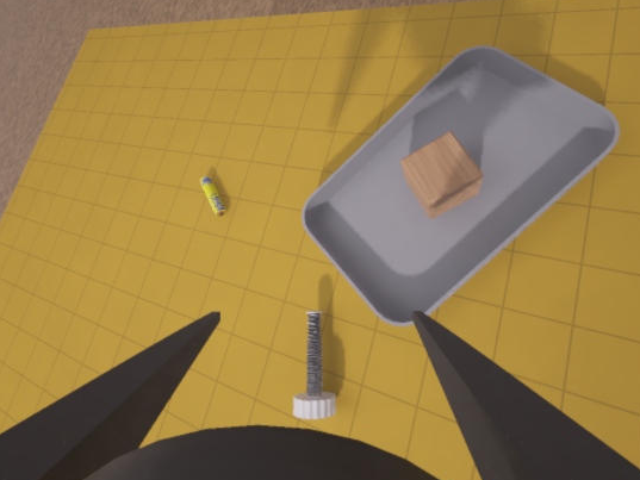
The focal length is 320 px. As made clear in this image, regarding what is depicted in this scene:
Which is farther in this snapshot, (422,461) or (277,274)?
(277,274)

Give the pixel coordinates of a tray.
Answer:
(514, 156)

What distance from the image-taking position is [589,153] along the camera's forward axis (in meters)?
0.201

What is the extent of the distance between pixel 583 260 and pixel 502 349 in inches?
2.99

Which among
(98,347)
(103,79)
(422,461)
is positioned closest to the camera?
(422,461)

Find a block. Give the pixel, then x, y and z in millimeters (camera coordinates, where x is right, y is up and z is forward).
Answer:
(441, 175), at (78, 41, 196)

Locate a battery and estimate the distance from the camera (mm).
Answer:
(212, 197), 299 mm

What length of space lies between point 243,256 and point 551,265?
233 mm

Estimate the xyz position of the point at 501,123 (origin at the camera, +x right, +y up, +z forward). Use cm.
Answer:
(13.5, 8.7, 22.6)

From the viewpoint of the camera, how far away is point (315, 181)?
0.275 metres

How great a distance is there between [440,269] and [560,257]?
74mm

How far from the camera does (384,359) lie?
0.731 feet

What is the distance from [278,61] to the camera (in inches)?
12.73

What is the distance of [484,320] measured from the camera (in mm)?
205

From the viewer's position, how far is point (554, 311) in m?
0.192

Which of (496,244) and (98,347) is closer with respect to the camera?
(496,244)

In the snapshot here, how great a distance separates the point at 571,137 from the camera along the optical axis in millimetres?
207

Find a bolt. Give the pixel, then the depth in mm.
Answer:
[315, 397], 215 mm

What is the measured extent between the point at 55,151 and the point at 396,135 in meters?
0.447

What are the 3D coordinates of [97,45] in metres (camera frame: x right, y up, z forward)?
(-0.315, 0.277, 0.454)

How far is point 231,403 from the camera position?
0.257 metres
